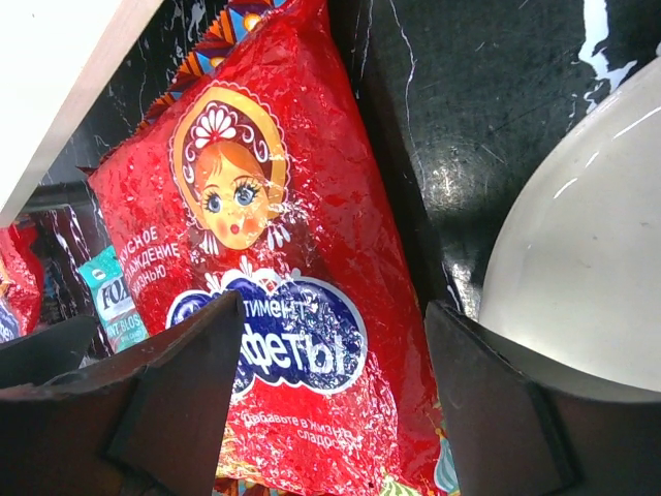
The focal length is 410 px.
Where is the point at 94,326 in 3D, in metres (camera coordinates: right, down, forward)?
(-0.168, 0.052, 0.281)

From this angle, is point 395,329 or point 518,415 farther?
point 395,329

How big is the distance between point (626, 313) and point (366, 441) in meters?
0.104

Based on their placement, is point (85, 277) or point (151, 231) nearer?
point (151, 231)

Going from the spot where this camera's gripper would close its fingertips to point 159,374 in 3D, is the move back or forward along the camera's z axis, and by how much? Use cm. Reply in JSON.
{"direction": "back", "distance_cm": 6.9}

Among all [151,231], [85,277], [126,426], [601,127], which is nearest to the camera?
[126,426]

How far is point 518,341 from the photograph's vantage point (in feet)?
0.467

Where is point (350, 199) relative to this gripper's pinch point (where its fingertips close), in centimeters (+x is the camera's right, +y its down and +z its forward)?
(0.8, -3.9, 0.2)

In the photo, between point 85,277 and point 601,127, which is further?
point 85,277

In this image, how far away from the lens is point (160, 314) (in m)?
0.219

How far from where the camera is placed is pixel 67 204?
0.400 meters

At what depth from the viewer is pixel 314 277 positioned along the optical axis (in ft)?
0.512

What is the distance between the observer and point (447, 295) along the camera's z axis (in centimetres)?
16.7

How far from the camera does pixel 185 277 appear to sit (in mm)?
204

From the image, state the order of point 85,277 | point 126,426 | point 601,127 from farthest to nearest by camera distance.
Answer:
1. point 85,277
2. point 601,127
3. point 126,426

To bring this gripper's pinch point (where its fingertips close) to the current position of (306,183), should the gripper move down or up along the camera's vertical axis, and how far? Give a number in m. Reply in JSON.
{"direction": "up", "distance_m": 0.045}

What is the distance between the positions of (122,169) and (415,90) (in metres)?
0.159

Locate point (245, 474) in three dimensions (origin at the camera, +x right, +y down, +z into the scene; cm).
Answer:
(-5.0, 12.3, 22.3)

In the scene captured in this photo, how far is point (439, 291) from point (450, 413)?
0.062 metres

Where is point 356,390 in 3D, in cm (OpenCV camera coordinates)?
(0.9, 5.4, 15.8)

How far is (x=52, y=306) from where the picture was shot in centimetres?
51.3

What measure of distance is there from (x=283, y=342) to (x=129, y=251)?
4.37 inches

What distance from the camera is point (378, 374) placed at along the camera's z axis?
0.504 feet

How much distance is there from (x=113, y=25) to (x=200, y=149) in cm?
5.5

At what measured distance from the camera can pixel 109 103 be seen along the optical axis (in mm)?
296

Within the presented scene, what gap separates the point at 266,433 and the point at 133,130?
224 mm

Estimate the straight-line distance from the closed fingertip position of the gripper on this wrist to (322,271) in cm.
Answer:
1.4
